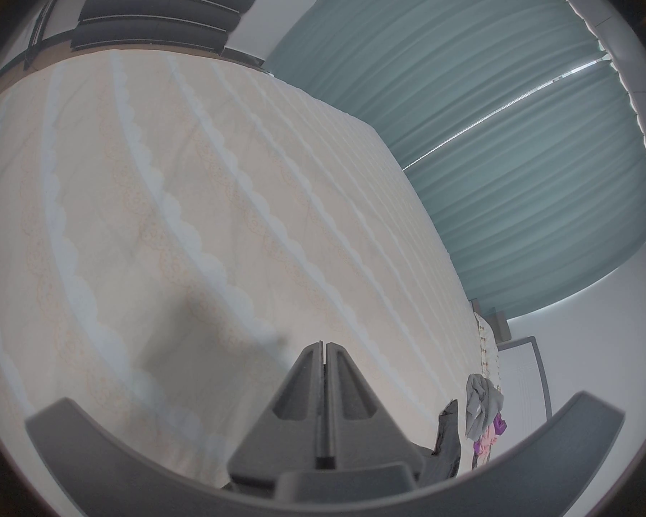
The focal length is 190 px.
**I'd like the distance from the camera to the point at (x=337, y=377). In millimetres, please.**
69 mm.

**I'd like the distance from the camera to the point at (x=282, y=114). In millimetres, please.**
263 mm.

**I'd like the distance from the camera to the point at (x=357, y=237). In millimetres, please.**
272 mm.

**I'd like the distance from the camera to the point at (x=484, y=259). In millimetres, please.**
1230 mm.

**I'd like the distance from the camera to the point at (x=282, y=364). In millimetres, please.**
128 mm.

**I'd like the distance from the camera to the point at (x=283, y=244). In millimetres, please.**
171 mm.

